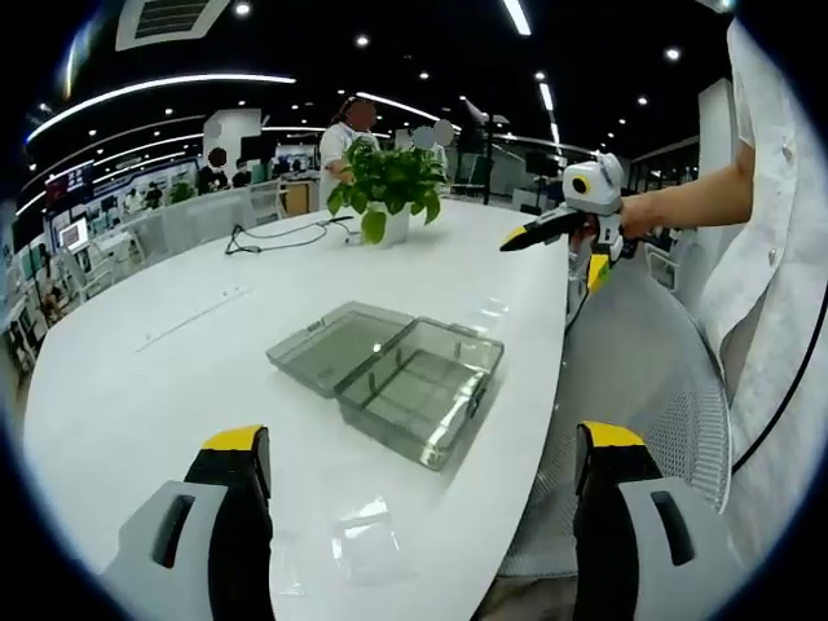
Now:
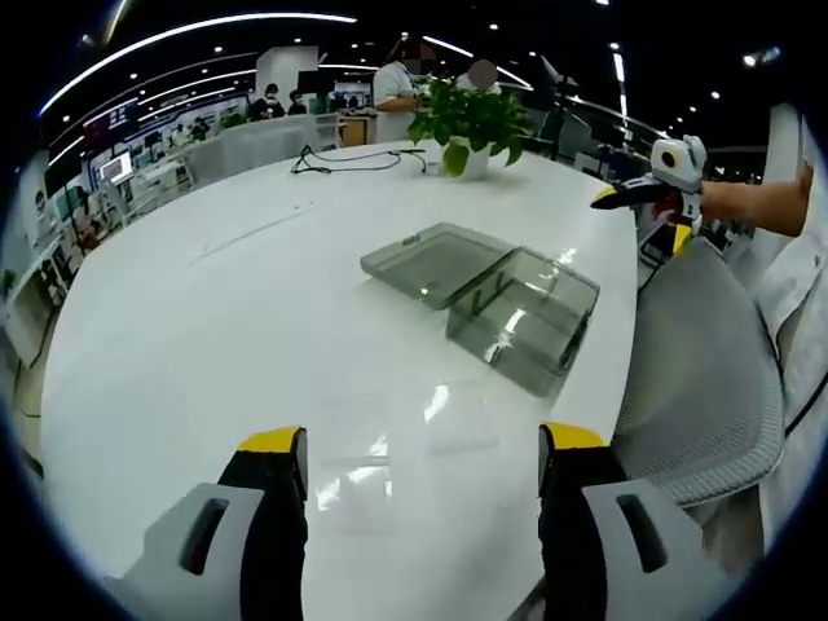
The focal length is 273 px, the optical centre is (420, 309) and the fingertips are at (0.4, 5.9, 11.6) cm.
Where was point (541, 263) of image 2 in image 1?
[441, 330]
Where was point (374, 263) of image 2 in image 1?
[278, 355]
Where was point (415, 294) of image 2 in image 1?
[311, 384]
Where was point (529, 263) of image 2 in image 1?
[431, 332]
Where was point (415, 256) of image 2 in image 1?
[321, 342]
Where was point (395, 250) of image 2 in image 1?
[299, 338]
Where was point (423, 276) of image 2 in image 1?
[319, 365]
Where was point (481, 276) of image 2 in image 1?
[371, 359]
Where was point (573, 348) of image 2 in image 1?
[470, 418]
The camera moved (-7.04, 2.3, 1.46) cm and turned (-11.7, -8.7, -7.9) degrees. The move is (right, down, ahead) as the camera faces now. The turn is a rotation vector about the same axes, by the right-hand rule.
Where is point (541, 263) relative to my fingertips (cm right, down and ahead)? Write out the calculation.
In image 1: (441, 330)
Lens distortion: too large to triangulate
Depth by eye ≈ 30.8 cm
Right of the camera ≈ 14.8 cm
Down from the camera ≈ -5.6 cm
From the fingertips = (right, down, depth) - fingertips = (14.8, -5.6, 30.8) - (0.4, 5.9, 11.6) = (14.4, -11.5, 19.2) cm
Would closing now pinch that exact spot? no
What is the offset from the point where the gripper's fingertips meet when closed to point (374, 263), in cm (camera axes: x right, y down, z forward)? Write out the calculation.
In image 1: (278, 355)
Lens distortion: too large to triangulate
Depth by eye ≈ 29.3 cm
Right of the camera = (x - centre x) · depth / focal length = (374 - 420) · 29.3 / 273 = -4.9 cm
Down from the camera = (y - centre y) · depth / focal length = (263 - 309) · 29.3 / 273 = -4.9 cm
From the fingertips = (right, down, depth) - fingertips = (-4.9, -4.9, 29.3) - (0.4, 5.9, 11.6) = (-5.3, -10.8, 17.7) cm
Would closing now pinch that exact spot? no
